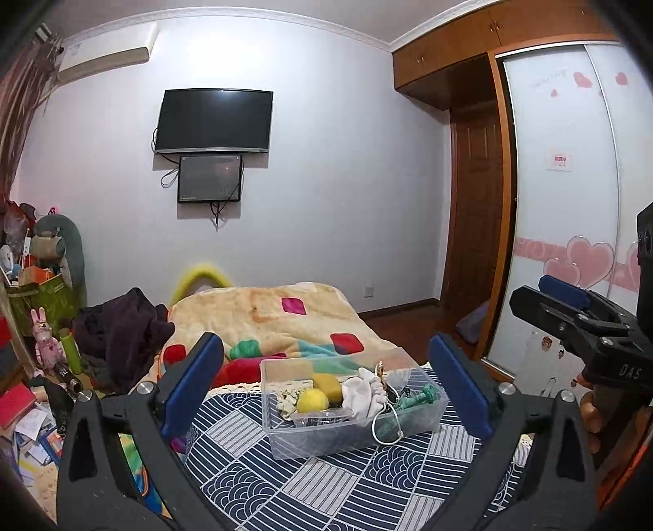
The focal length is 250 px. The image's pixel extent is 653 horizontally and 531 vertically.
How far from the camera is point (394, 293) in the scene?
2202 mm

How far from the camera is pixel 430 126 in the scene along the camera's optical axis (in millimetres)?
1989

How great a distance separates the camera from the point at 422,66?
1.404 meters

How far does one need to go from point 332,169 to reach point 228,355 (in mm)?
1427

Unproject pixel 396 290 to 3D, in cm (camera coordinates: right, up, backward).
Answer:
(62.2, -23.6, -220.1)

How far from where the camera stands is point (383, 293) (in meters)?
2.137

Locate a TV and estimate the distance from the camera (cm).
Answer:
[214,121], 121.8 cm

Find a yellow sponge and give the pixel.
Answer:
(327, 384)

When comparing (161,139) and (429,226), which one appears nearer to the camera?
(161,139)

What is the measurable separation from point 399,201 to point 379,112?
0.771 meters

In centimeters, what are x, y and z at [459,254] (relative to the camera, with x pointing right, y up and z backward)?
(123.3, 9.0, -210.6)

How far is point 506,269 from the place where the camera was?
3.724 ft

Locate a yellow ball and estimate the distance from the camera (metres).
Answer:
(312, 401), 0.312 metres

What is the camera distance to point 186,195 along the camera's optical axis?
1.254m

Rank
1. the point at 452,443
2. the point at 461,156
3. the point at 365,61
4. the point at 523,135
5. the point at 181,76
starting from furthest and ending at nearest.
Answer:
the point at 461,156 → the point at 365,61 → the point at 181,76 → the point at 523,135 → the point at 452,443

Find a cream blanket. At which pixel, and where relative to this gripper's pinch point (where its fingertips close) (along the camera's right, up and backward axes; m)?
(261,315), offset (-0.215, -0.132, -0.668)

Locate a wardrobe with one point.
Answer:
[563,184]

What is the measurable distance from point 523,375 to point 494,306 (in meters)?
0.579

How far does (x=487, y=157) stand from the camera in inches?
66.55

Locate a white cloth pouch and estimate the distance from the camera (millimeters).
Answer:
[363, 394], 307 millimeters

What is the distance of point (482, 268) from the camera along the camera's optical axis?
1874 mm

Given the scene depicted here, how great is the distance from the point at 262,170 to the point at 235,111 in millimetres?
432

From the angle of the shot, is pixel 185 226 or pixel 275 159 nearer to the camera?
pixel 185 226
